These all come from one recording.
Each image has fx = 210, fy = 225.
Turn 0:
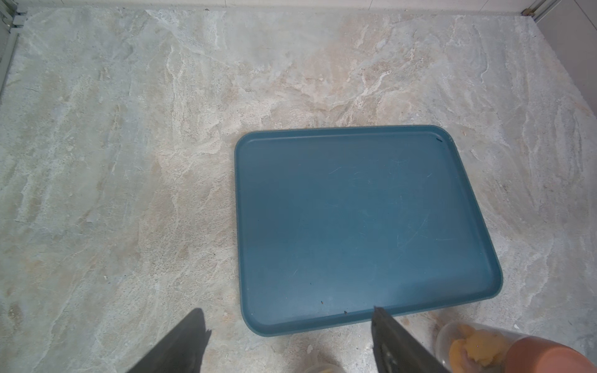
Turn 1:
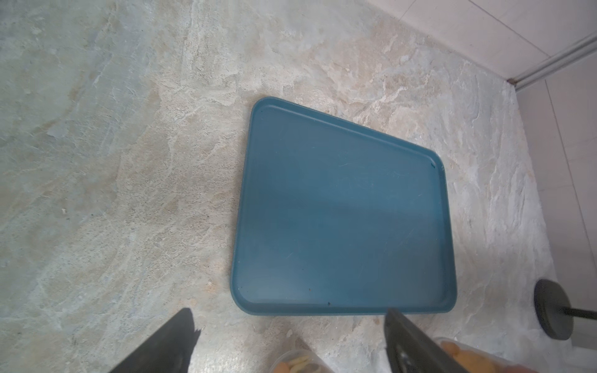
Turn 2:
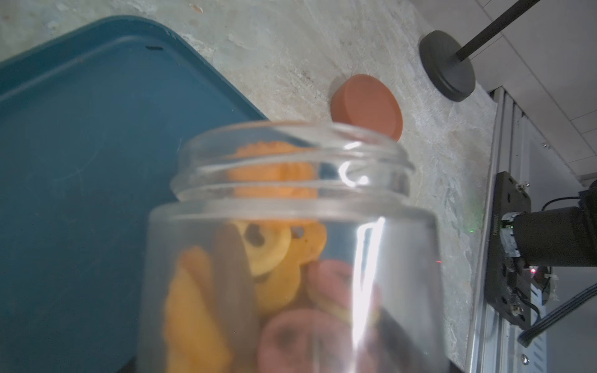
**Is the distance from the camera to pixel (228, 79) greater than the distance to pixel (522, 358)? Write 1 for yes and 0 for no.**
0

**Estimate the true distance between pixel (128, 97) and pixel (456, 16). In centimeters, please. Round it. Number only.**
52

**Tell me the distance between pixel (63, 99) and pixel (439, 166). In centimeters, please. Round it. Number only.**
37

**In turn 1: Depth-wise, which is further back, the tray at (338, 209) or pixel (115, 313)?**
tray at (338, 209)

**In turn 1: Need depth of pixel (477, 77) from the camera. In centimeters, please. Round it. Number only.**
53

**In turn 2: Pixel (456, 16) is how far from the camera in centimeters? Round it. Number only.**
37

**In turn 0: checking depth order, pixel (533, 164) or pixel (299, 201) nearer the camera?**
pixel (299, 201)

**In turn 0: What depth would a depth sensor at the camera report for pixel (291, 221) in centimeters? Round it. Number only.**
29

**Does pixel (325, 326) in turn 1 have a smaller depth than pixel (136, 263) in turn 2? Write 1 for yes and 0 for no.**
0

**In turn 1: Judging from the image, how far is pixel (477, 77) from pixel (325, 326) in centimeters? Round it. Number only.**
67

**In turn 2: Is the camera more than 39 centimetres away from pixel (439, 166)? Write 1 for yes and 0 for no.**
0

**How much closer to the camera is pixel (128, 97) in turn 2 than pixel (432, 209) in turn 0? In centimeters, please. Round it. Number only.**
18

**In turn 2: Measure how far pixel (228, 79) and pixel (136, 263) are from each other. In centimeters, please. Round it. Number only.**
14

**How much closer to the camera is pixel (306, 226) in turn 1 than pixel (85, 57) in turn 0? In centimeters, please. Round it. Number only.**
6

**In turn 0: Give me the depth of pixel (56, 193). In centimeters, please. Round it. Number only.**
27

